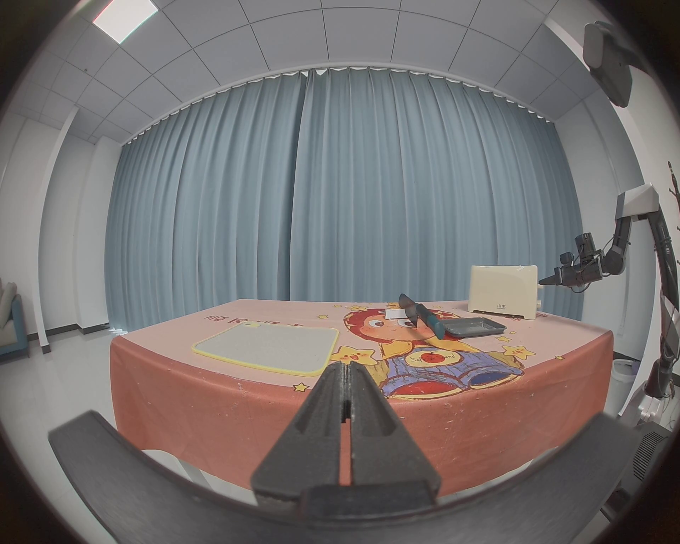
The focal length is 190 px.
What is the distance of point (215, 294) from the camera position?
1.330 m

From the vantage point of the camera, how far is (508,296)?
1.460 feet

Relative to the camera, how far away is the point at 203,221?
1320mm

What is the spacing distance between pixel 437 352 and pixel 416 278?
1.016 meters

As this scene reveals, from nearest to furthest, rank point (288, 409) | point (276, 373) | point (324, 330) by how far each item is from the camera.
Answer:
point (288, 409) < point (276, 373) < point (324, 330)

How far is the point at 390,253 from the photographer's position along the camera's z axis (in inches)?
48.86

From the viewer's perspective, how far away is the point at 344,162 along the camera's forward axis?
1.249 m

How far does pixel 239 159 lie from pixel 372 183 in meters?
1.112

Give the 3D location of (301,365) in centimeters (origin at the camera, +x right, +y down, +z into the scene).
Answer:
(-5.8, 14.3, 25.9)

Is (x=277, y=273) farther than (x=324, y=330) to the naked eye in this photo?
Yes

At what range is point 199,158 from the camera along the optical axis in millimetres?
1308

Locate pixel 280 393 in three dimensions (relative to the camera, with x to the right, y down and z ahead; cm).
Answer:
(-7.2, 14.9, 19.5)

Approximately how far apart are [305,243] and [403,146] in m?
1.048

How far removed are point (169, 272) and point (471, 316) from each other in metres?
2.182

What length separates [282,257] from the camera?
1263 millimetres

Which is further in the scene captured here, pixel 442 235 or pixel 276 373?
pixel 442 235

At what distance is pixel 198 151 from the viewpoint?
51.44 inches

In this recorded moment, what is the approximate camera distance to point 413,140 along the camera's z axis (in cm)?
122.9

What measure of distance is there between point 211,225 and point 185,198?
454 millimetres

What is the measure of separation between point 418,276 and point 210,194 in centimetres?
177.7

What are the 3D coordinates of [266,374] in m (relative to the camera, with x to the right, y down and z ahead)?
(-0.103, 0.147, 0.232)

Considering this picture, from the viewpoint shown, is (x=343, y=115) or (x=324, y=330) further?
(x=343, y=115)

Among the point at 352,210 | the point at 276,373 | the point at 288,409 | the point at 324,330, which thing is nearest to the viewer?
the point at 288,409
